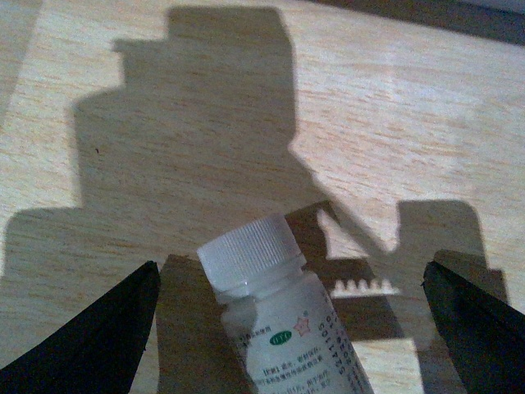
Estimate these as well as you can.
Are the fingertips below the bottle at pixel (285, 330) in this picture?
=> no
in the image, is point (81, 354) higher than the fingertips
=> no
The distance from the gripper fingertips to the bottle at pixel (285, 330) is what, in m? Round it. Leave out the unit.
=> 0.03
